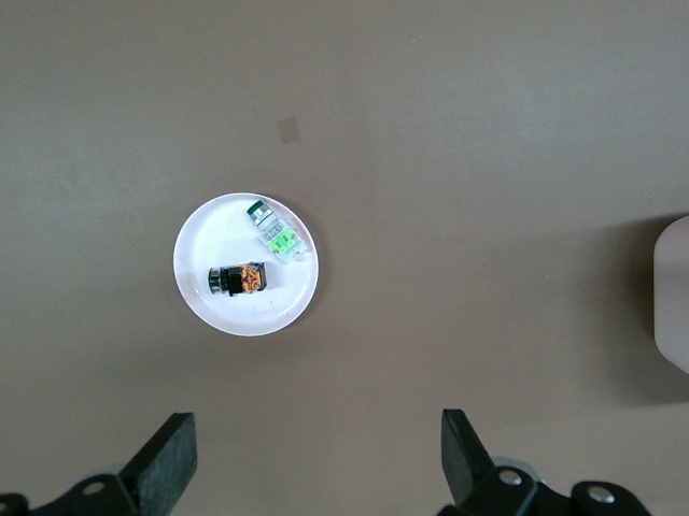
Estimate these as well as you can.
Give the sideways, vertical and forward/back distances from the fingertips to the switch at (239, 280).
Answer: Left: 12.6 centimeters, then up: 0.9 centimeters, then forward: 36.0 centimeters.
